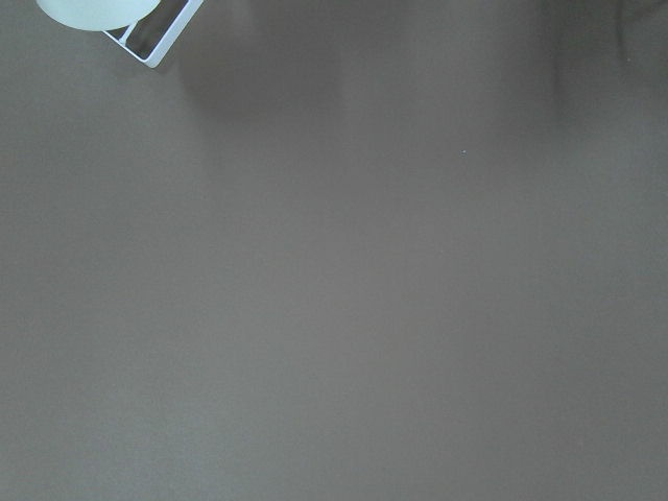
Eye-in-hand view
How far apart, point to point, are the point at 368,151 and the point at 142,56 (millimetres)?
184 millimetres

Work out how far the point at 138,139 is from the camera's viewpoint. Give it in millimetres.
370 millimetres

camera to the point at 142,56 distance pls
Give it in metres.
0.363 metres

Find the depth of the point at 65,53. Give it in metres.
0.370 metres

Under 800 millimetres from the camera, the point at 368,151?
yes

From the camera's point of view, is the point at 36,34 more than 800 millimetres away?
no

